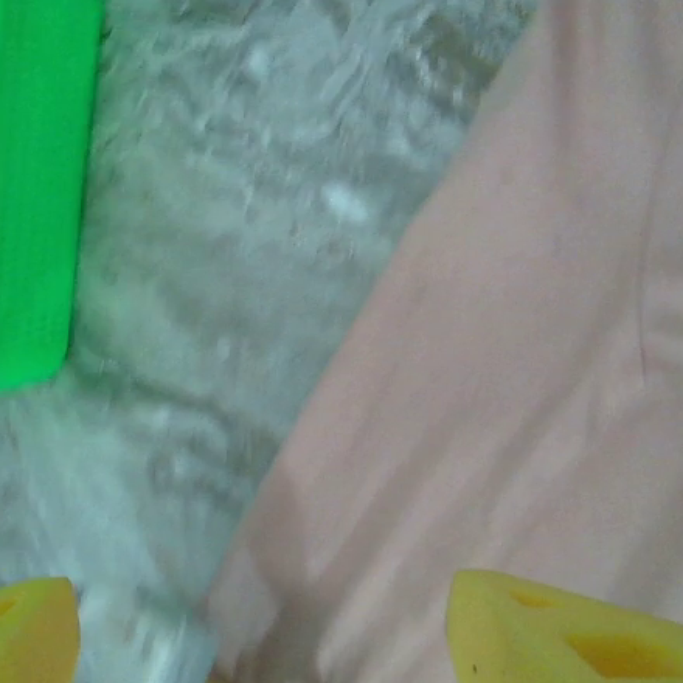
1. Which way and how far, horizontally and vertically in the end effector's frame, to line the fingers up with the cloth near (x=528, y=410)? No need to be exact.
right: 117 millimetres and down: 54 millimetres
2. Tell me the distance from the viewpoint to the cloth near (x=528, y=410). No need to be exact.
262 millimetres
